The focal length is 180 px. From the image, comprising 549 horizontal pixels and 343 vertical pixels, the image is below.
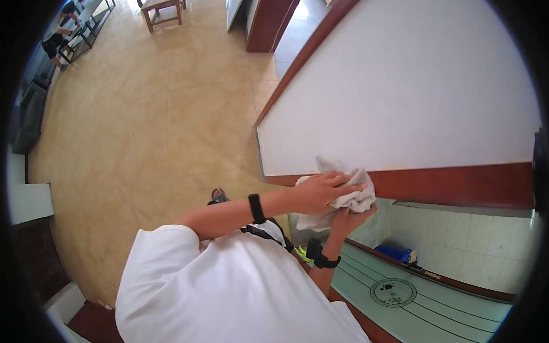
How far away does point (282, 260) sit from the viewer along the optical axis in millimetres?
349

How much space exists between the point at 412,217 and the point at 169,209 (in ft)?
8.635

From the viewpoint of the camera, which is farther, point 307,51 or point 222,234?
point 307,51

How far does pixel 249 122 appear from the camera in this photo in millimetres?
1444

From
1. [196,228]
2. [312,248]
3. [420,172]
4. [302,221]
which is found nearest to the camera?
[420,172]

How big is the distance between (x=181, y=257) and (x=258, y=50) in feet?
5.565

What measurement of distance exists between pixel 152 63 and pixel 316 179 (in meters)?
1.784

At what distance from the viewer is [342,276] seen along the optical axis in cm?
86.6

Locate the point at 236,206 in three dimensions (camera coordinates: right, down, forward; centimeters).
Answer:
(-7.7, 7.0, 34.9)

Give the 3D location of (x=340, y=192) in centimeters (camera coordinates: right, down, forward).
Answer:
(14.0, 4.5, 35.8)

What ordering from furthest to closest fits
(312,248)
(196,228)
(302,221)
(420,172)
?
(302,221) > (312,248) > (196,228) > (420,172)

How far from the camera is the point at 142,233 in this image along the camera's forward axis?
10.31 inches

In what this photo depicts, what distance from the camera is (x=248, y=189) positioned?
1.361 meters

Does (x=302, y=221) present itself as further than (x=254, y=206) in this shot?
Yes

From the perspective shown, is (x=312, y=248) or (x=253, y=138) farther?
(x=253, y=138)

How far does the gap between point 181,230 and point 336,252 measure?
0.359 metres

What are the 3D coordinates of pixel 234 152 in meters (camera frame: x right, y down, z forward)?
(-0.320, -0.150, 1.398)

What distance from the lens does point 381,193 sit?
327 millimetres

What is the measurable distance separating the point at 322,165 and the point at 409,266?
3.055ft

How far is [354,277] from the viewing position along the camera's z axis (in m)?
0.824

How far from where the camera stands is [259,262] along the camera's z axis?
0.299 metres

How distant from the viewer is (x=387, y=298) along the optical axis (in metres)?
0.566

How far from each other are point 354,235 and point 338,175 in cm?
153.3
